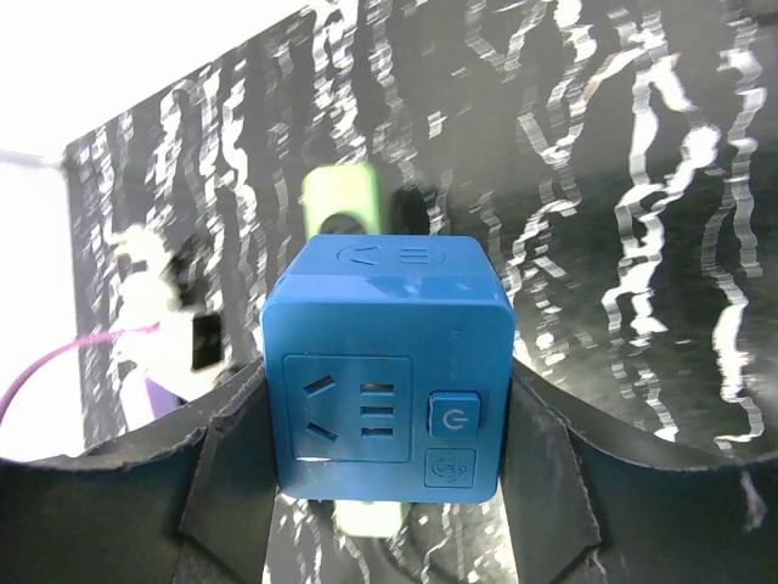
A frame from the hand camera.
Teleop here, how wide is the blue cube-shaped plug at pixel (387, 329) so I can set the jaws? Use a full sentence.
The estimated width of the blue cube-shaped plug at pixel (387, 329) is 5.6 centimeters.

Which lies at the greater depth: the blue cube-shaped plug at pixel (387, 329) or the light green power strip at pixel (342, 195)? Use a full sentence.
Checking the blue cube-shaped plug at pixel (387, 329) against the light green power strip at pixel (342, 195), the farther from the camera turns out to be the light green power strip.

